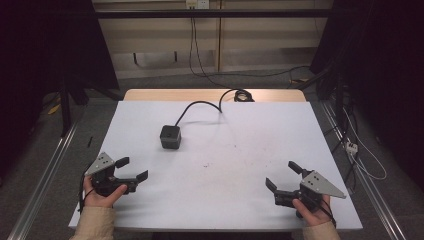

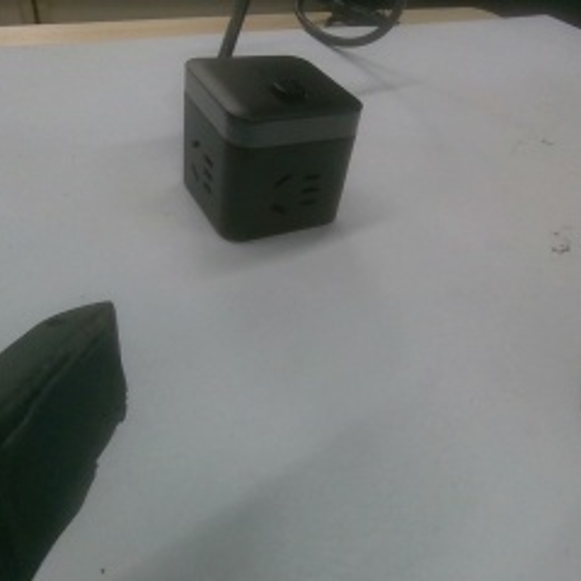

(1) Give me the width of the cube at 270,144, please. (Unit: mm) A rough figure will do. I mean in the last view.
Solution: 73 millimetres
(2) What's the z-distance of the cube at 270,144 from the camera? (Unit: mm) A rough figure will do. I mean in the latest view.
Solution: 199 millimetres
